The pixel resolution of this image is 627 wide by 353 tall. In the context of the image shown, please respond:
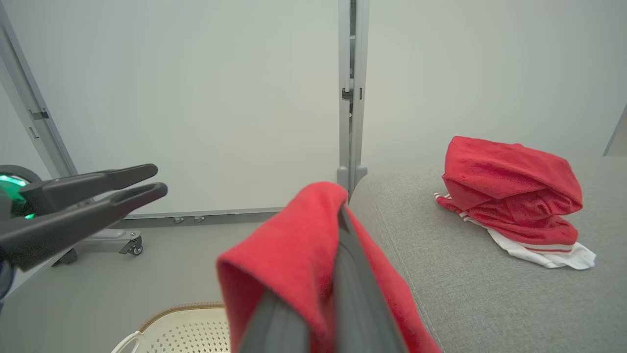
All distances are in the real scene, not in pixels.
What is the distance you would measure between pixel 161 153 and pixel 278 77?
1.581ft

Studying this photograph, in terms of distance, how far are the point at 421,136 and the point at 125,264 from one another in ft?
3.588

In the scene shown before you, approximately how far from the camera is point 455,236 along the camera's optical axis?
33.9 cm

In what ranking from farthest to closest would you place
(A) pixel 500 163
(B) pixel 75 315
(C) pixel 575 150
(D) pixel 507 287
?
1. (C) pixel 575 150
2. (B) pixel 75 315
3. (A) pixel 500 163
4. (D) pixel 507 287

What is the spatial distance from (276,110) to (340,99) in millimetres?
206

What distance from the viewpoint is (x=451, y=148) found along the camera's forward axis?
0.342m

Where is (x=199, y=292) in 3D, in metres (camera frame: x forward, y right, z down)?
(0.689, -0.324, 0.337)

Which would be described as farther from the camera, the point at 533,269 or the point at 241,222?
the point at 241,222

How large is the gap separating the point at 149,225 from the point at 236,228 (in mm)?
383

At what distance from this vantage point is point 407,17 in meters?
0.663

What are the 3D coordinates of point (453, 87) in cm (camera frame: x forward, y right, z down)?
(74.1, 44.1, -27.8)

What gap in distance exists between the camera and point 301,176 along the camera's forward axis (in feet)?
2.865

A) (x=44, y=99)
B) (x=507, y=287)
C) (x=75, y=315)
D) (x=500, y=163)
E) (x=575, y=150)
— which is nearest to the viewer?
(x=507, y=287)

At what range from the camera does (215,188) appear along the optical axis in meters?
0.889

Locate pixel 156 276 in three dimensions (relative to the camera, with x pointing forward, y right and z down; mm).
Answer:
(752, -494, 319)

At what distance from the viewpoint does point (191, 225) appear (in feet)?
3.209

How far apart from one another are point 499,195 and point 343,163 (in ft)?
1.907

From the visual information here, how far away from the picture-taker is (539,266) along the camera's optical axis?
27.3 cm

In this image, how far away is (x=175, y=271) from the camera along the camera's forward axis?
0.765 metres

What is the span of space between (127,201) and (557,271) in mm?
428

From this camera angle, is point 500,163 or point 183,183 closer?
point 500,163

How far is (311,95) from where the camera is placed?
0.754 metres

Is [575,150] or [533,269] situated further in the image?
[575,150]
